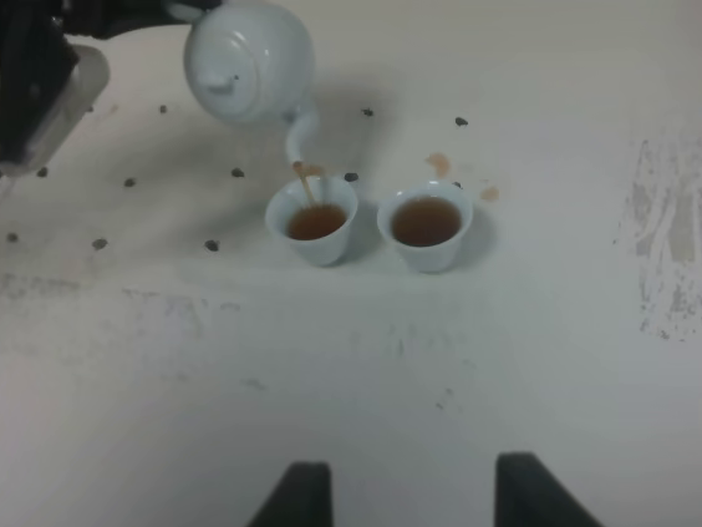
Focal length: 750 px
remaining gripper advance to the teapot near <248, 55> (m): 0.318
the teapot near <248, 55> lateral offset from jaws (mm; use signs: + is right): -71
